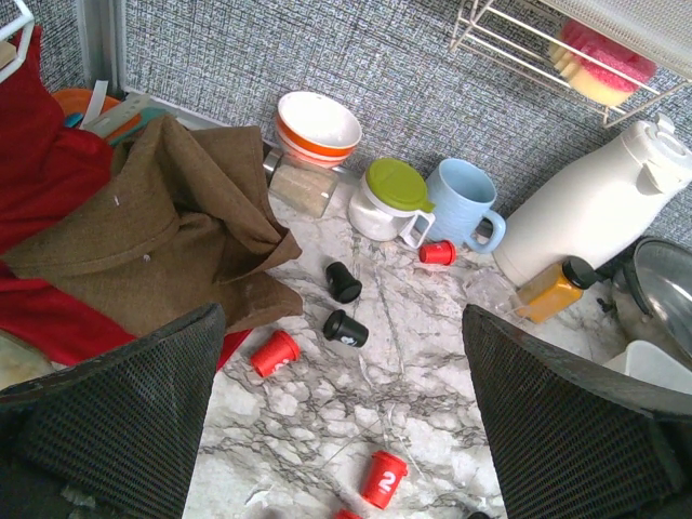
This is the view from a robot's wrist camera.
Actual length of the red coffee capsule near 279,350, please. 0.044 metres
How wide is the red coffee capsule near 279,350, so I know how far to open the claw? 0.027 metres
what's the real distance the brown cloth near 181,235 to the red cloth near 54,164 0.172 metres
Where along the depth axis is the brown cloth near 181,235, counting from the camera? 0.389 metres
